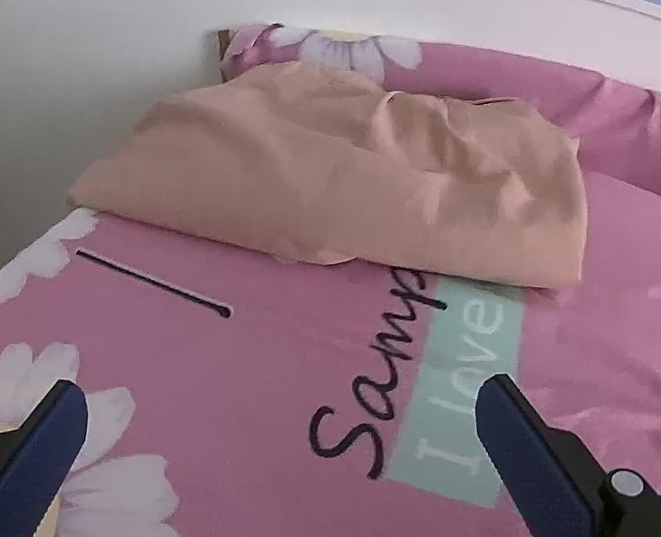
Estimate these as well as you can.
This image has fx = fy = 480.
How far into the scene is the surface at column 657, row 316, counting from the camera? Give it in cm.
26cm.
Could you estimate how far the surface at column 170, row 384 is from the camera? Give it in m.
0.22m.
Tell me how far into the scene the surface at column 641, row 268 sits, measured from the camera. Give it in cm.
29cm.
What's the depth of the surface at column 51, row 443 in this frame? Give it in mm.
85mm.
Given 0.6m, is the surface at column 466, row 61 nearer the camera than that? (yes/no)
Yes.
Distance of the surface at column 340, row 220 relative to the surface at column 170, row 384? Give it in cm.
13cm.
